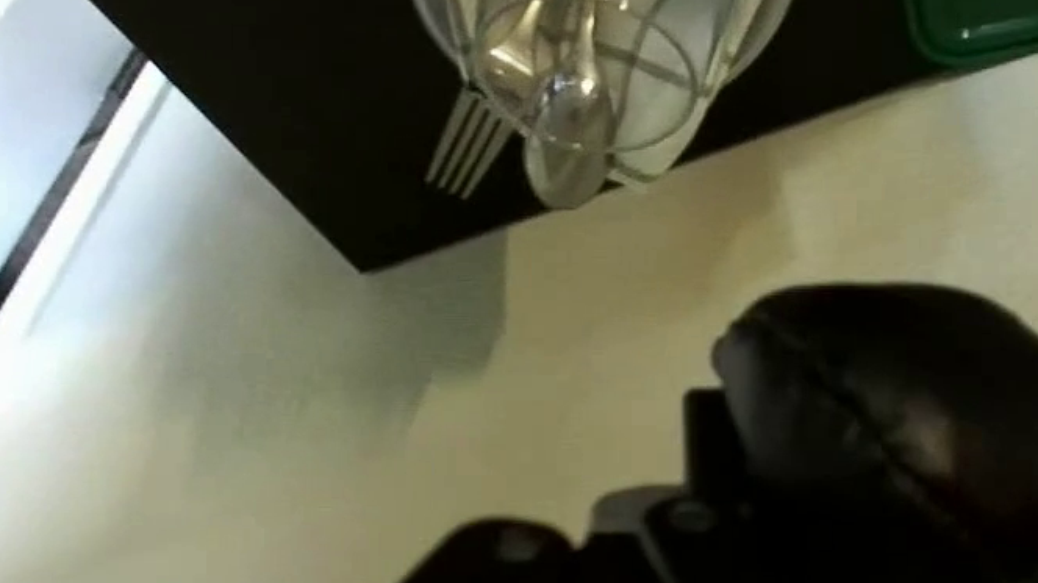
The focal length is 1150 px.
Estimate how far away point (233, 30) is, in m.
0.564
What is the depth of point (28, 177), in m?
1.052
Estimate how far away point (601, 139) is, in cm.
43.8
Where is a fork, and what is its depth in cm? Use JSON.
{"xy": [479, 132], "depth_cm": 44.0}
